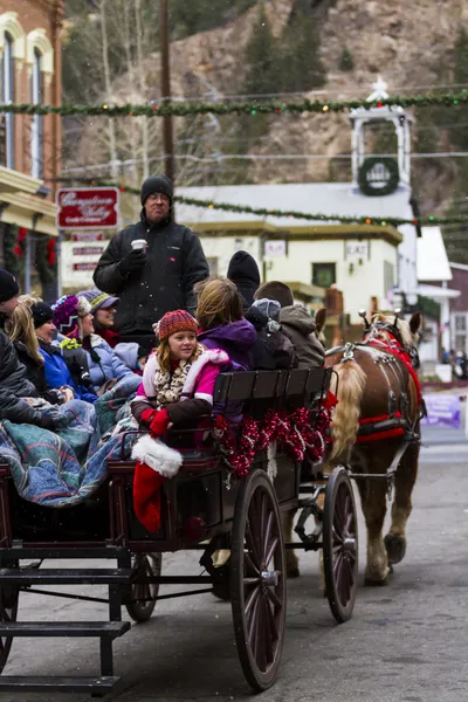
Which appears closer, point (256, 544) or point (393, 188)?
point (256, 544)

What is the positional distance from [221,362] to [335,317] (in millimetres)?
45452

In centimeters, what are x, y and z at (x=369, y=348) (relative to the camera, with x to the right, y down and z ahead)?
(103, -2, 1080)

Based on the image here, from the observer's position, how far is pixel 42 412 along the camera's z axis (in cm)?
673

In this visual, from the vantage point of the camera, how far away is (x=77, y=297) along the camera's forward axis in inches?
331

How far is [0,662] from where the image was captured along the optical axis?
678 cm

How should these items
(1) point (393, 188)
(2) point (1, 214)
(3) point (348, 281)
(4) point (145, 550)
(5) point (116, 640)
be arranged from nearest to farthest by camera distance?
(4) point (145, 550) → (5) point (116, 640) → (2) point (1, 214) → (3) point (348, 281) → (1) point (393, 188)

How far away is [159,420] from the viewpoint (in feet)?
20.5

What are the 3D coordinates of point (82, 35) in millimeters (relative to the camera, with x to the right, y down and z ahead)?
(-5467, -11377, 51000)

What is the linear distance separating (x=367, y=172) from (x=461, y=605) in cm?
6419

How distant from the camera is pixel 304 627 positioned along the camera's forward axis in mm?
8523

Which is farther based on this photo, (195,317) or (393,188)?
(393,188)

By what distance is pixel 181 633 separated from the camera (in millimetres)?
8500

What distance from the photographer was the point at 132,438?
254 inches

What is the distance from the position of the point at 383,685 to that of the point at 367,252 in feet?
177

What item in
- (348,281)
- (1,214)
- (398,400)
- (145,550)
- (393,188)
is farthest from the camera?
(393,188)

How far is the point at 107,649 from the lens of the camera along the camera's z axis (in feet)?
19.9

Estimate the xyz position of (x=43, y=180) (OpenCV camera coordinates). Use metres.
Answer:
(-3.71, -3.32, 27.56)

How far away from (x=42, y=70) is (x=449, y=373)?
108 ft

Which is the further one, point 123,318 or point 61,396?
point 123,318

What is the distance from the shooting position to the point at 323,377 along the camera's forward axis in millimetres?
8656

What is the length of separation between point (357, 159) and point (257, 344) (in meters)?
67.9

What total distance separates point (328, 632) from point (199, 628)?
2.73 feet
